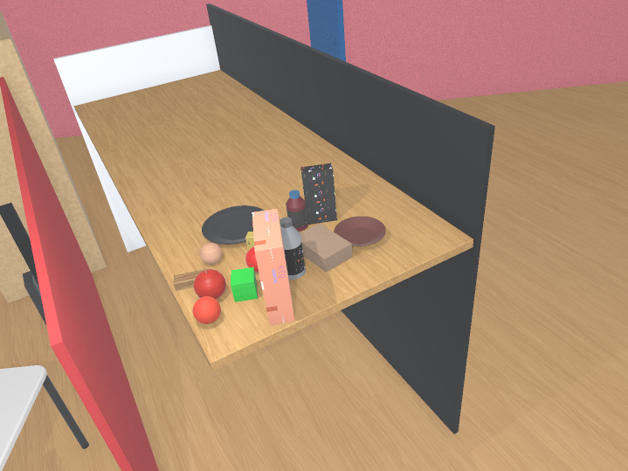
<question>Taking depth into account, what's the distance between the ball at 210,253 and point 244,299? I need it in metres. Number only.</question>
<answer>0.18</answer>
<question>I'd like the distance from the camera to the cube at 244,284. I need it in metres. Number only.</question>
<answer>1.29</answer>
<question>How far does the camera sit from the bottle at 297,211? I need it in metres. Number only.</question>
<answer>1.51</answer>
